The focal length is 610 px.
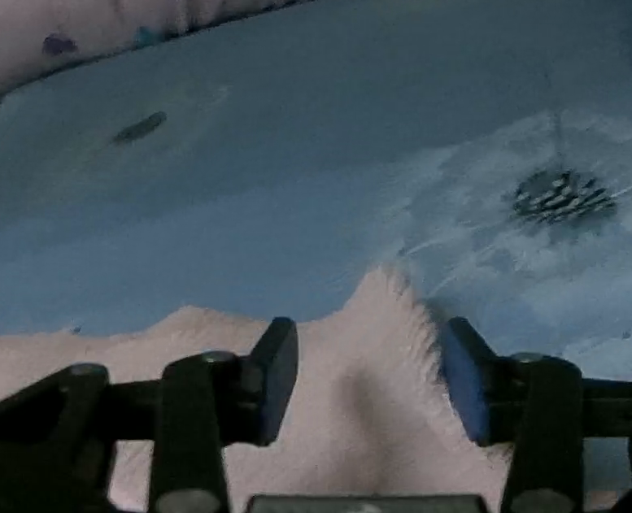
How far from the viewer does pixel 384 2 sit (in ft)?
1.935

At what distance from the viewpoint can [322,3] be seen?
64.0 cm

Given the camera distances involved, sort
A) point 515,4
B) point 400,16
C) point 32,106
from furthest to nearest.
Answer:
point 32,106 → point 400,16 → point 515,4

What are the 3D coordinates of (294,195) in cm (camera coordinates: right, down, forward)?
(-1.2, -3.3, 32.8)

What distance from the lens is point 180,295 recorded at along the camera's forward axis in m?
0.292

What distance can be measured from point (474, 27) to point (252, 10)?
30.0 cm

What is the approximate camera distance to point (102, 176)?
1.495 feet

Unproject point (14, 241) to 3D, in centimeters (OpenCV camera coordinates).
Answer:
(-22.1, -0.6, 40.3)

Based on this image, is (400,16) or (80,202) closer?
(80,202)

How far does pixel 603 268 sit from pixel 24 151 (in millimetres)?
534

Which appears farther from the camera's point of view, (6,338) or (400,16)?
(400,16)

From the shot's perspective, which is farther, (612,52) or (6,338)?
(612,52)

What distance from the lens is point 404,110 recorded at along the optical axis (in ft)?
1.249

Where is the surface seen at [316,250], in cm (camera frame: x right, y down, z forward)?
(0.0, -0.3, 29.0)

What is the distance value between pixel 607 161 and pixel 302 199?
0.161 meters

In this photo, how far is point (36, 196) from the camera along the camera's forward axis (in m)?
0.455

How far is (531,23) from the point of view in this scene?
0.449 m

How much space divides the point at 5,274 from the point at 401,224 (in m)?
0.261

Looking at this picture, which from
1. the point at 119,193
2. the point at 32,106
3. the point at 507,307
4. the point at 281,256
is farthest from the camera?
the point at 32,106

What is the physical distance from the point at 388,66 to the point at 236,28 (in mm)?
278

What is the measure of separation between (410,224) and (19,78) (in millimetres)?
664

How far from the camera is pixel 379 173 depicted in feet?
1.062

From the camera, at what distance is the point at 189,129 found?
1.581ft
